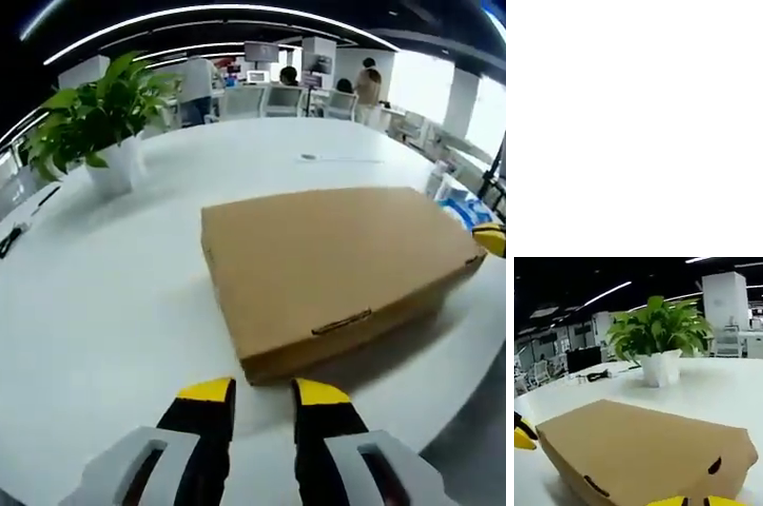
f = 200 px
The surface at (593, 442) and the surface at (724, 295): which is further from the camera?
surface at (724, 295)
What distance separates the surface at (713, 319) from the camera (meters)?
5.21
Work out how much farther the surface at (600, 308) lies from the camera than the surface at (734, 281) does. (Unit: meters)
1.97
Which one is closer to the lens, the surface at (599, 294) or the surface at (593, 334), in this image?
surface at (599, 294)
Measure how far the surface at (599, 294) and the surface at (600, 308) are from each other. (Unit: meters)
0.89
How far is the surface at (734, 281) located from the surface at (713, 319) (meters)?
1.29
